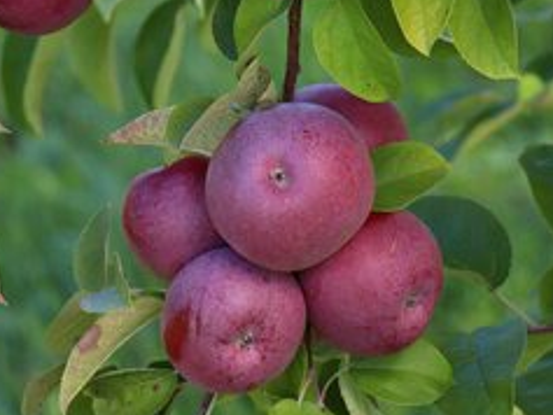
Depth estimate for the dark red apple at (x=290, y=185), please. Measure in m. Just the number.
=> 1.191
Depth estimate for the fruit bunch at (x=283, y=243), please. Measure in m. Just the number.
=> 1.200
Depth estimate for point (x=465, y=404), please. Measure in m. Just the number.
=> 1.317
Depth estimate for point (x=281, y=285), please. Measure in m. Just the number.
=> 1.229
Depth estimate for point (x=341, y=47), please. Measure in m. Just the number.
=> 1.238
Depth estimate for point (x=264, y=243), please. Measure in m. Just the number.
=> 1.199
